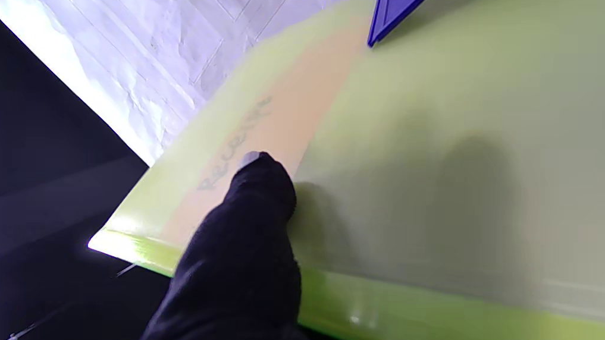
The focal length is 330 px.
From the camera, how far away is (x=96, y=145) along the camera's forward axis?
254.5cm

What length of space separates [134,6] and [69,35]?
0.241 meters

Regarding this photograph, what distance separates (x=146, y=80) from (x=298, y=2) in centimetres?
40.7

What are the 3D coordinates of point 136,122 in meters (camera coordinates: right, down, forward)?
(-0.409, -0.117, 0.840)

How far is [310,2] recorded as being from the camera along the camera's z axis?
526 mm

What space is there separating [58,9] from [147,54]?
251 millimetres

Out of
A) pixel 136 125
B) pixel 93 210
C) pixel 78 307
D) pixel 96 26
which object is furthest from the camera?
pixel 93 210

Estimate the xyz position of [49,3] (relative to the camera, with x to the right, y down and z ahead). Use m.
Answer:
(-0.559, -0.369, 0.769)

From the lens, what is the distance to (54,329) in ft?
5.714

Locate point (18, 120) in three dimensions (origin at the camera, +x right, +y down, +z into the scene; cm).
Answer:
(-199.4, -34.5, 241.6)

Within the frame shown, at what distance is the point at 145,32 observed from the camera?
26.93 inches

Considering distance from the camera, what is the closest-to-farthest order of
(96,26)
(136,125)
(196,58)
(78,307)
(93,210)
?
(196,58) → (96,26) → (136,125) → (78,307) → (93,210)

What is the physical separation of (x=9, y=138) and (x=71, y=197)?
0.602 metres

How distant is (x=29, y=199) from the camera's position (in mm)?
2116

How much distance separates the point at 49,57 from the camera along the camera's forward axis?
87.2cm

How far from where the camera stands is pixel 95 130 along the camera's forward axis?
2618 millimetres

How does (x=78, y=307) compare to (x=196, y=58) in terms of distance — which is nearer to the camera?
(x=196, y=58)

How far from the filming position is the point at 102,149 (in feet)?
8.351

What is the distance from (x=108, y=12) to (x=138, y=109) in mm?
209

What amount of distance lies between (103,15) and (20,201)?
1.967m

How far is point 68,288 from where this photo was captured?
1.892 m

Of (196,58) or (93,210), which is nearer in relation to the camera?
(196,58)

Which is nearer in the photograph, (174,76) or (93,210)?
(174,76)
